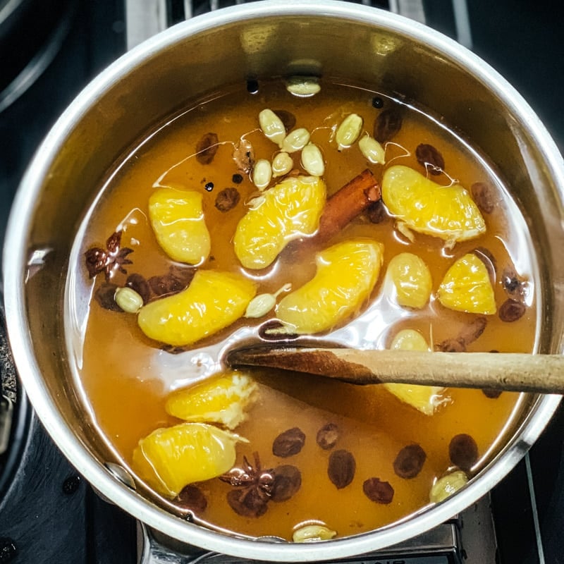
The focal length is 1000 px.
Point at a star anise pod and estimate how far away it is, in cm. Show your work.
Pixel: (249, 487)
Edges: (247, 516), (253, 452)
Apparent size = √((253 - 247)² + (516 - 452)²) = 64 px
Physical size ≈ 2.3 cm
Distance = focal length × physical size / apparent size = 1000 × 2.3 / 64 = 35.9 cm
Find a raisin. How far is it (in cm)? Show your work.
Pixel: (247, 502)
Edges: (227, 496), (268, 507)
Apparent size = √((268 - 227)² + (507 - 496)²) = 42 px
Physical size ≈ 1.5 cm
Distance = focal length × physical size / apparent size = 1000 × 1.5 / 42 = 35.7 cm
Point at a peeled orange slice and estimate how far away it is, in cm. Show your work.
Pixel: (197, 308)
Edges: (143, 332), (253, 284)
Apparent size = √((253 - 143)² + (332 - 284)²) = 120 px
Physical size ≈ 4.4 cm
Distance = focal length × physical size / apparent size = 1000 × 4.4 / 120 = 36.7 cm
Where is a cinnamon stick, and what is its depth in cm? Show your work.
Pixel: (347, 205)
Edges: (311, 242), (374, 177)
Apparent size = √((374 - 311)² + (242 - 177)²) = 91 px
Physical size ≈ 3.4 cm
Distance = focal length × physical size / apparent size = 1000 × 3.4 / 91 = 37.4 cm
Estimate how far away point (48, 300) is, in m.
0.371
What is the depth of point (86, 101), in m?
0.349
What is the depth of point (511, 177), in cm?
38.4
